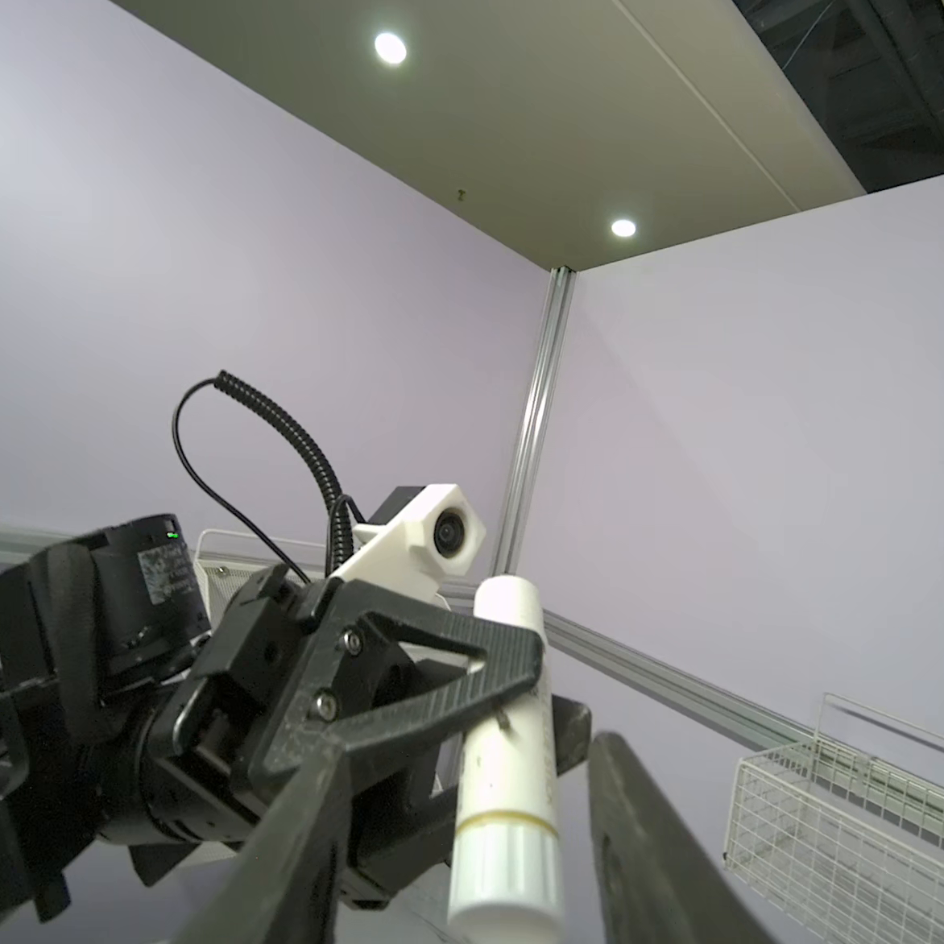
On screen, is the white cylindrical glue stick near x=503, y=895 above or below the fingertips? Below.
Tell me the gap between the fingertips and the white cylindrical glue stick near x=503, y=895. Roughly 35 mm.
